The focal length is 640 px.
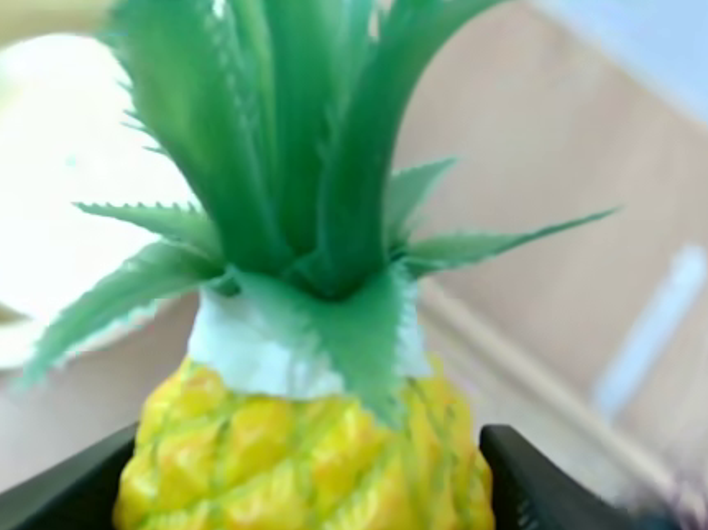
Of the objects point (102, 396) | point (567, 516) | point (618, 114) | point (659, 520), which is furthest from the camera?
point (618, 114)

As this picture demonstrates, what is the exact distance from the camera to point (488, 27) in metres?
0.302

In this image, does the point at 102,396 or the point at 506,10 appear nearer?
the point at 102,396

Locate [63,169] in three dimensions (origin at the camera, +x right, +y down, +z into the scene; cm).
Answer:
(-12.3, -4.0, 28.0)

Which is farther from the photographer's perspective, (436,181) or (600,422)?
(436,181)

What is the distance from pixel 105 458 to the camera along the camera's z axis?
101 millimetres

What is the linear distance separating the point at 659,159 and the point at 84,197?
25.6cm

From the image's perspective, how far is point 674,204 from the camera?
0.284 meters

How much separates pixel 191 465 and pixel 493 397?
186 millimetres

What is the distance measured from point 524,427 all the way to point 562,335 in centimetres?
4.5

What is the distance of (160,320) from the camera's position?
0.886ft

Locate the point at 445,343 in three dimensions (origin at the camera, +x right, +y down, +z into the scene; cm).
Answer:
(3.8, 3.2, 26.0)

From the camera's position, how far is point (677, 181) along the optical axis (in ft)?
0.938

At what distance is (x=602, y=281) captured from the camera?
276 millimetres

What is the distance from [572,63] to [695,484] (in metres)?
0.197

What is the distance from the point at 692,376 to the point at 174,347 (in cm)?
22.1

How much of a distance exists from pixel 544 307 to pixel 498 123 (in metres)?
0.087

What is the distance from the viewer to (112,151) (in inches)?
11.09

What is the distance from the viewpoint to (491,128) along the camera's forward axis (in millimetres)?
291

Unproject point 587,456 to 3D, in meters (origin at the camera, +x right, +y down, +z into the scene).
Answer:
(0.094, 0.078, 0.250)

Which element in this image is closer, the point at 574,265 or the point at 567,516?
the point at 567,516

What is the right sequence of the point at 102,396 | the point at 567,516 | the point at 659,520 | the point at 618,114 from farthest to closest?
the point at 618,114 → the point at 102,396 → the point at 659,520 → the point at 567,516

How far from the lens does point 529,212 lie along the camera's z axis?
0.282 meters
